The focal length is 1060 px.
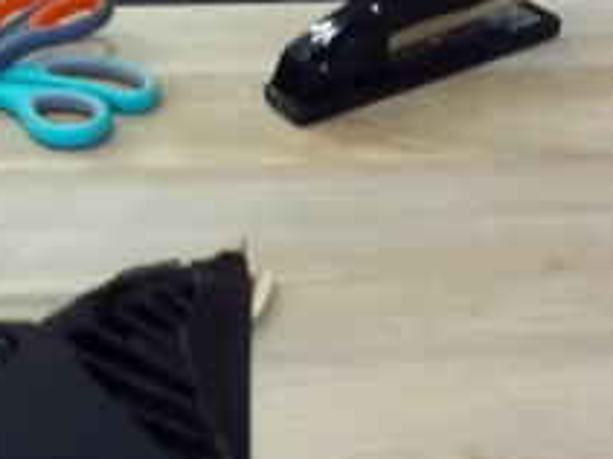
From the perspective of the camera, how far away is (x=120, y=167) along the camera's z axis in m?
0.513

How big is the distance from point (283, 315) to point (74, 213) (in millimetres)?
118

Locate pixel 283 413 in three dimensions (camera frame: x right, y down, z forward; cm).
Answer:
(-0.9, 6.7, 38.9)

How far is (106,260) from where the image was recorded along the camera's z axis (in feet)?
1.497

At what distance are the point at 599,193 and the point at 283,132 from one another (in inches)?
6.19

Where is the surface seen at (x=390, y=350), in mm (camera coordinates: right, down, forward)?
(33, 47, 418)

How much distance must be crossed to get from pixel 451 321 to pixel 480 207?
0.079 metres

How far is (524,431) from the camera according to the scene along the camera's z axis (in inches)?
15.18

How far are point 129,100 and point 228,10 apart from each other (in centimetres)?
12.9

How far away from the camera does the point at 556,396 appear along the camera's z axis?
15.75 inches

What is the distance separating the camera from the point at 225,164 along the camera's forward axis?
51.6 centimetres

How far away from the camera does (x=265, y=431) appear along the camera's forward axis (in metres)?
0.383

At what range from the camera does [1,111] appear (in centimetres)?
55.4

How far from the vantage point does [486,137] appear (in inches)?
21.15

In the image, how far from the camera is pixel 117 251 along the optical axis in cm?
46.2

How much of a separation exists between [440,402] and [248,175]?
164 millimetres

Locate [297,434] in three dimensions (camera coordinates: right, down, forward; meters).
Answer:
(-0.003, 0.073, 0.382)
